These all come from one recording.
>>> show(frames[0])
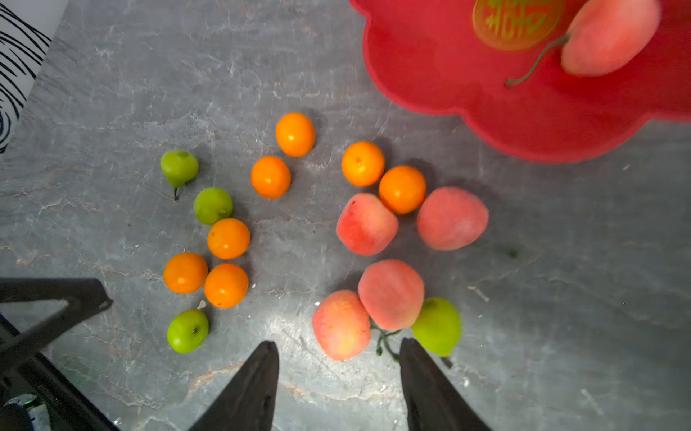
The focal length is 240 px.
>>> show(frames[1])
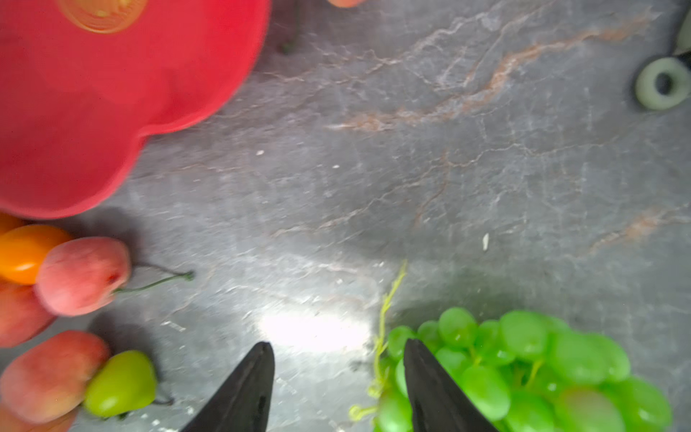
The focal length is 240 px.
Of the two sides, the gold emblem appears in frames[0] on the right.
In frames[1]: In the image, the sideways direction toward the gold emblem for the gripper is left.
